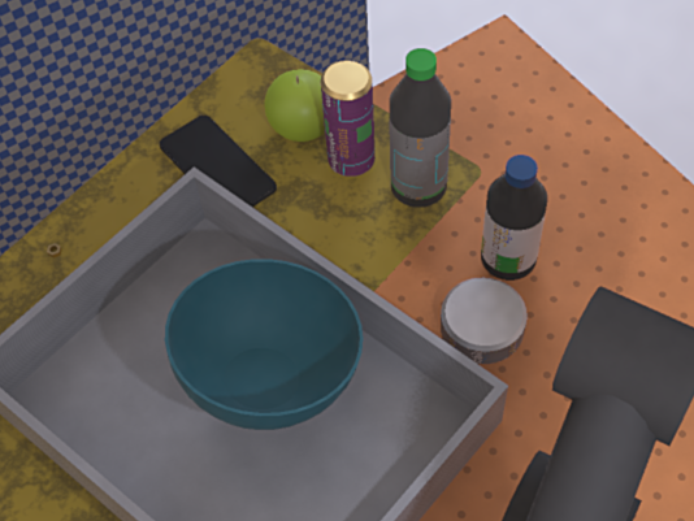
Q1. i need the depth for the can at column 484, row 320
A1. 106.9 cm

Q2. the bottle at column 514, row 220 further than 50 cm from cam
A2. yes

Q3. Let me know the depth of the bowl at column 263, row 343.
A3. 106.2 cm

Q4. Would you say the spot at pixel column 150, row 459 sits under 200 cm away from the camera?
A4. yes

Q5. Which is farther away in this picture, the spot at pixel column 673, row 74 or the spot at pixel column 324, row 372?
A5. the spot at pixel column 673, row 74

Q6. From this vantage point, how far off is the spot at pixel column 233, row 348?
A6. 105.3 cm

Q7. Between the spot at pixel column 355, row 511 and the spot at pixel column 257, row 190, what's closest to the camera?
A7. the spot at pixel column 355, row 511

